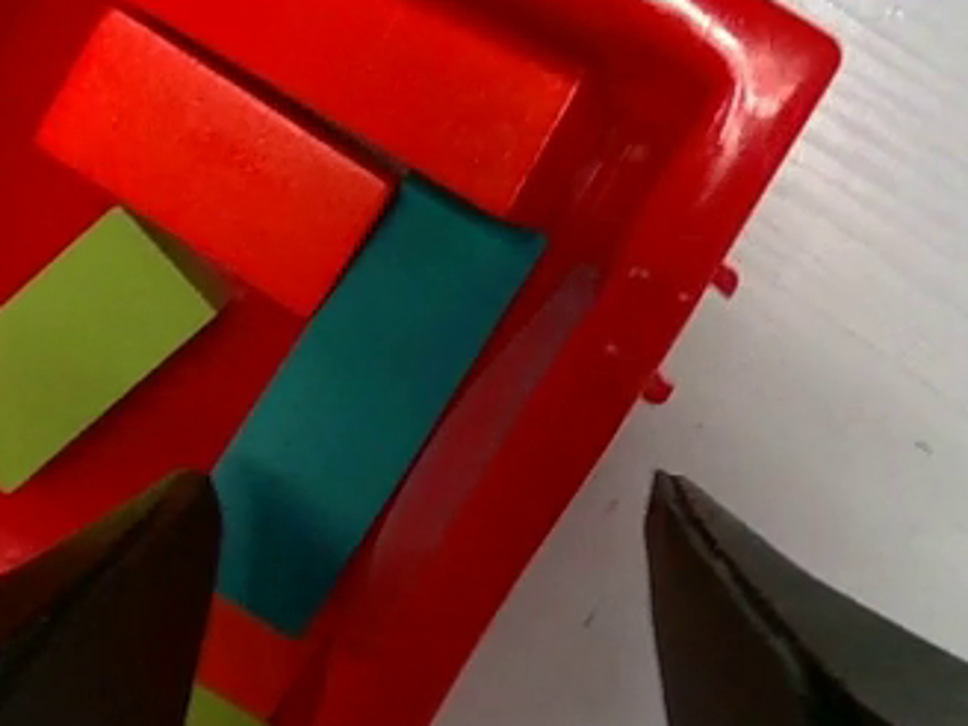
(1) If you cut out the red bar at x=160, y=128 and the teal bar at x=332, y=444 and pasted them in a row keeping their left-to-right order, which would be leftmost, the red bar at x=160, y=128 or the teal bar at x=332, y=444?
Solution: The red bar
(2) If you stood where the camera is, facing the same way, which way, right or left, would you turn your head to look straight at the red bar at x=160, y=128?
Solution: Left
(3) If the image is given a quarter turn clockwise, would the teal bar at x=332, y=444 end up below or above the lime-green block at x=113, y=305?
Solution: Below
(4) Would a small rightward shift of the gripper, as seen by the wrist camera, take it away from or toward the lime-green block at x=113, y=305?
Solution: Away from
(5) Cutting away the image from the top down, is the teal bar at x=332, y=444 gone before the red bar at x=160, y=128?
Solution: No
